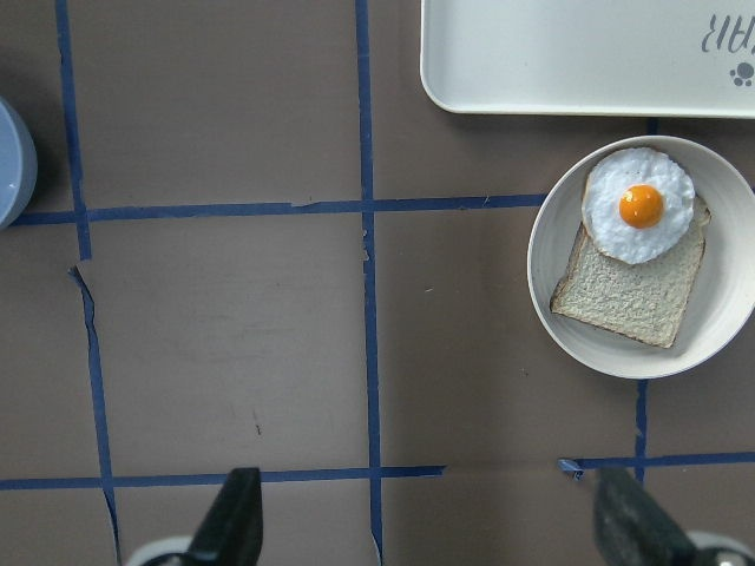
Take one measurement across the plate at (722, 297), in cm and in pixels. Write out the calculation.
True size ≈ 19.8 cm
Opposite edges: (641, 137), (641, 377)
Apparent size = 377 - 137 = 240 px
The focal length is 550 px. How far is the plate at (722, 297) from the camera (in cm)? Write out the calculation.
Depth = focal length × true size / apparent size = 550 × 19.8 / 240 = 45.4 cm
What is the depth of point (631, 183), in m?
0.438
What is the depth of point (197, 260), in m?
0.467
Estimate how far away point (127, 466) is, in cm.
49.0
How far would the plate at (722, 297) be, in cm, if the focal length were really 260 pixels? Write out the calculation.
Depth = focal length × true size / apparent size = 260 × 19.8 / 240 = 21.4 cm
